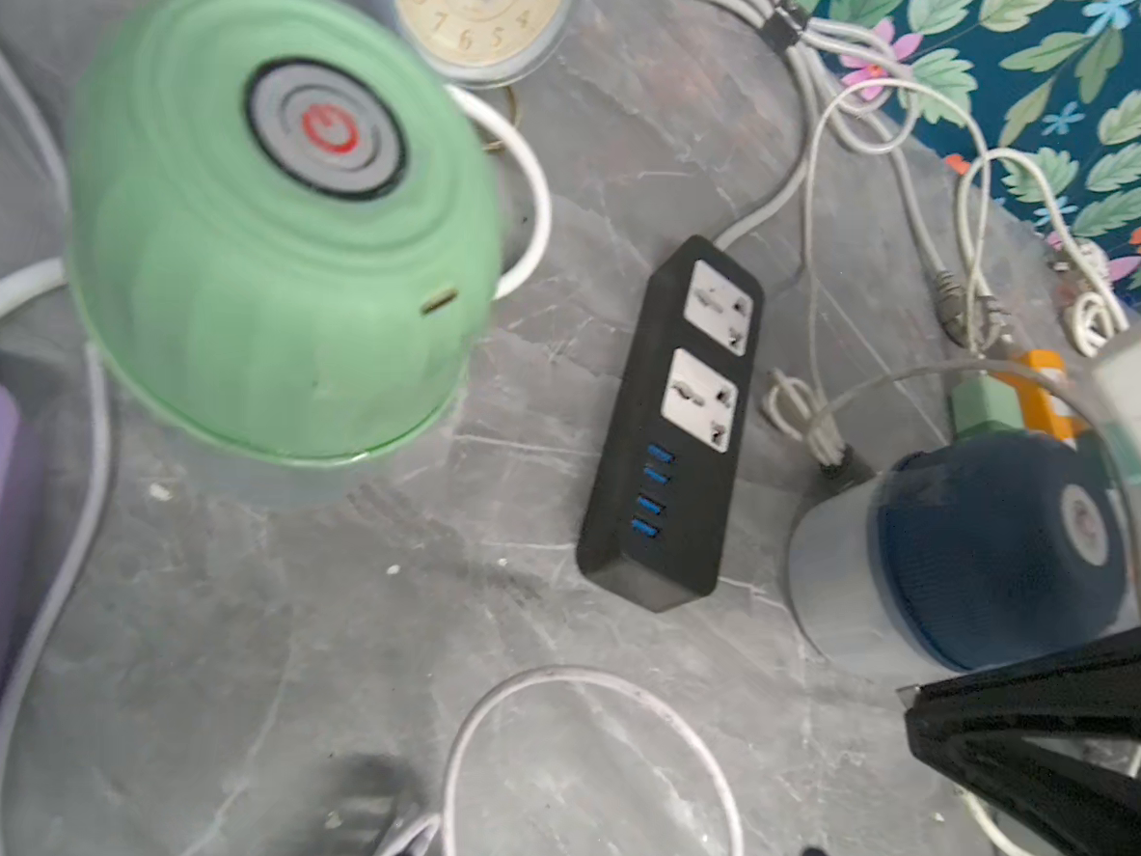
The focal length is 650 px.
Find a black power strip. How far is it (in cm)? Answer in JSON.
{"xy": [667, 432], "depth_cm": 25.8}
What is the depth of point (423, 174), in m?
0.132
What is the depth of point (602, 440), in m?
0.277
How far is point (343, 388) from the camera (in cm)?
13.1
